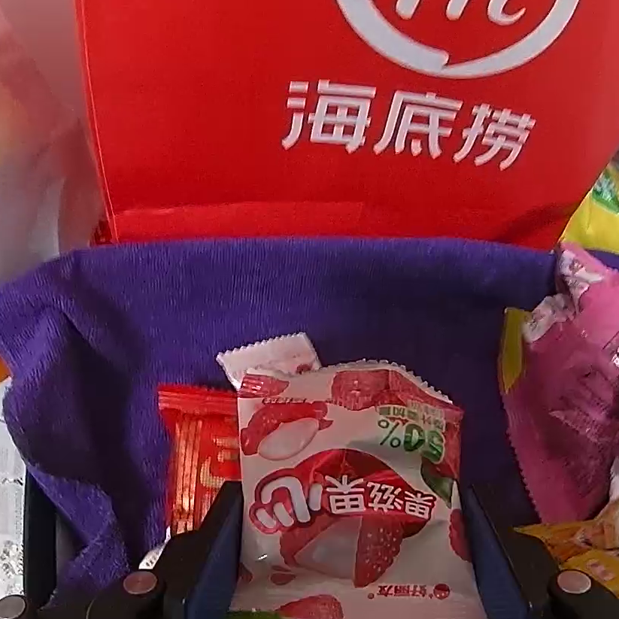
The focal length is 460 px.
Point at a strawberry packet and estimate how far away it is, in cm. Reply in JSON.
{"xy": [353, 523], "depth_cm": 10.1}
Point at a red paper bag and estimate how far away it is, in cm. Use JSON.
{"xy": [365, 44], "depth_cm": 11.7}
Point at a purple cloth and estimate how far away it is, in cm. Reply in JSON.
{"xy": [89, 332], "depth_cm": 14.8}
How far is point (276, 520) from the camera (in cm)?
10.1
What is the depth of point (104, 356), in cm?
15.2
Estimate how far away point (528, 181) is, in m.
0.182
